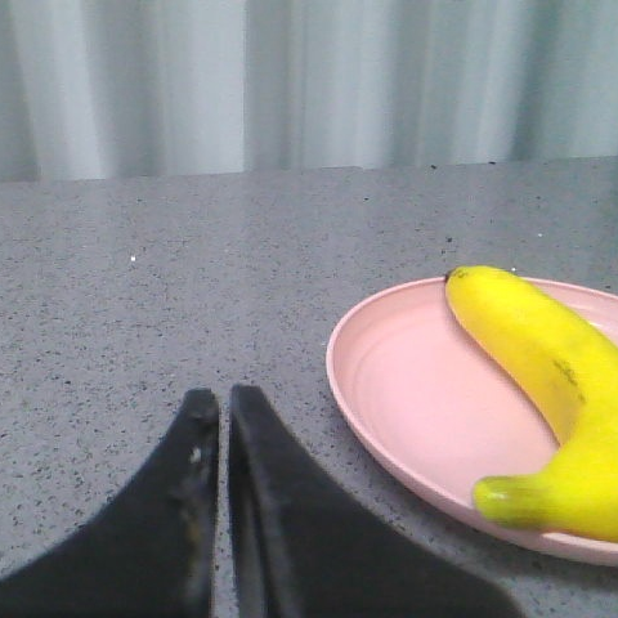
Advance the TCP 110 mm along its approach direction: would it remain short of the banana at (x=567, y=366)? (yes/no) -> Yes.
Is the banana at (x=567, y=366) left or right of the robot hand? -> Looks like right.
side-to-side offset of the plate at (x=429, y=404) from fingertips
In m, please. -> About 0.109 m to the right.
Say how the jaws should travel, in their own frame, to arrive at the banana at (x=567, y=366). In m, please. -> It's 0.156 m to the right, 0.061 m down and 0.152 m forward in the gripper's frame.
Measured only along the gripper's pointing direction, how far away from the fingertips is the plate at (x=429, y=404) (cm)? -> I'd say 18.2 cm.
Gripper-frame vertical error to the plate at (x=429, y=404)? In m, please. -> The TCP, moving up or down in the gripper's frame to center on the plate at (x=429, y=404), needs to go 0.099 m down.
